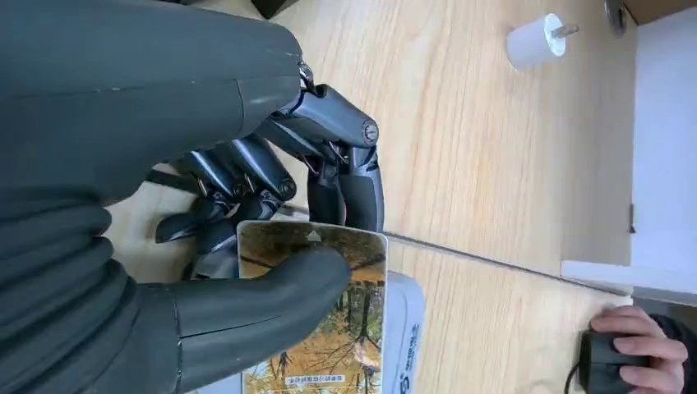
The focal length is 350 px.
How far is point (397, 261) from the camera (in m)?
0.220
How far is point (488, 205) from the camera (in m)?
0.275
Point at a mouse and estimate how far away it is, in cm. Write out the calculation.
Position in the image: (601, 360)
Edges: (579, 362), (648, 362)
Apparent span = 648 - 579 = 69 px
Actual span: about 6.6 cm
Depth = focal length * actual span / apparent span = 350 * 6.6 / 69 = 33.5 cm
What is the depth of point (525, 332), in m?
0.297
